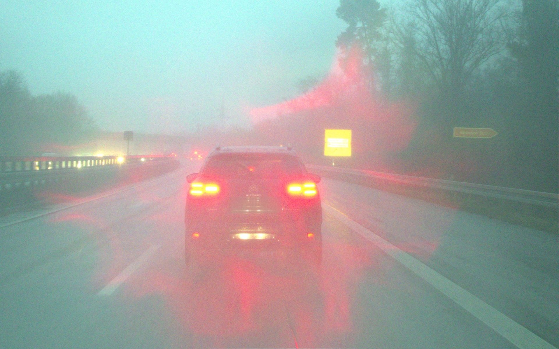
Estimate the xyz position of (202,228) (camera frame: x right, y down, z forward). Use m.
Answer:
(-0.89, 0.68, 11.86)

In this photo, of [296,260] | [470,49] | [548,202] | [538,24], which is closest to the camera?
[296,260]

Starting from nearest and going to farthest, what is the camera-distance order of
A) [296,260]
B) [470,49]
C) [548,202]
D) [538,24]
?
1. [296,260]
2. [548,202]
3. [470,49]
4. [538,24]

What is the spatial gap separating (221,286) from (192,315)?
0.48 m

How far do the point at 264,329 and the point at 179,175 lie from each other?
2.07 m

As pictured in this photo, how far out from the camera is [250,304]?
11.8 meters

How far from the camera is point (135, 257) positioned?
11835 mm

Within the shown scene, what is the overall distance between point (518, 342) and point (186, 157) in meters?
4.93

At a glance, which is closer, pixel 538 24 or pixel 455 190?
pixel 455 190

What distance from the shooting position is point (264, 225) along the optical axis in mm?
11810

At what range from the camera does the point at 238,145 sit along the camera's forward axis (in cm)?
1179

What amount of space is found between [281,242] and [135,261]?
1.74m

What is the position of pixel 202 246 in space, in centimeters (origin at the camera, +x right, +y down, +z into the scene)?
(-90, 89, 1185)

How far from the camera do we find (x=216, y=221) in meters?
11.8

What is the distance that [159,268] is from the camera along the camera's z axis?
11.9m

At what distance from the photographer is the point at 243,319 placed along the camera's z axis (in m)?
11.8

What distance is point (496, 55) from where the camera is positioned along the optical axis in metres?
34.1

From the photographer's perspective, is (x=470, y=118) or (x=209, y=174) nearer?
(x=209, y=174)

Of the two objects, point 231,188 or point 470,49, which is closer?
point 231,188

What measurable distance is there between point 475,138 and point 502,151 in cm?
102

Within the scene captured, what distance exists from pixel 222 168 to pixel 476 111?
23950 mm

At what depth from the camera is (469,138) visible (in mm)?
34508

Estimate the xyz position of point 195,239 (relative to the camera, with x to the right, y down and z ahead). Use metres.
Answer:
(-0.98, 0.81, 11.89)
